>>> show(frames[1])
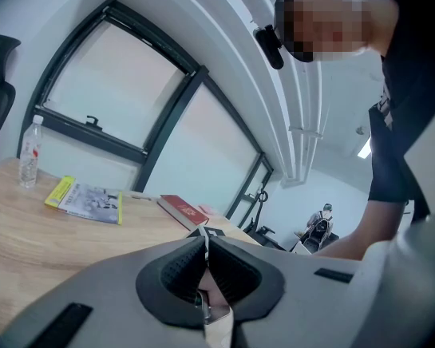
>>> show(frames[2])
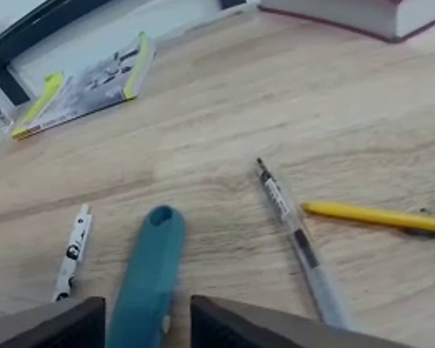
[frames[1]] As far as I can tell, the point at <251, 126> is 161.9 centimetres from the camera.
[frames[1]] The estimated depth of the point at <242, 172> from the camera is 204.9 centimetres.
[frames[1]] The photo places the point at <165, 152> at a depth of 100.1 centimetres.
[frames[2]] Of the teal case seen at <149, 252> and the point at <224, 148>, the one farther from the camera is the point at <224, 148>.
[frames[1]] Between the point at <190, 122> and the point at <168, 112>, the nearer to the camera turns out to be the point at <168, 112>.
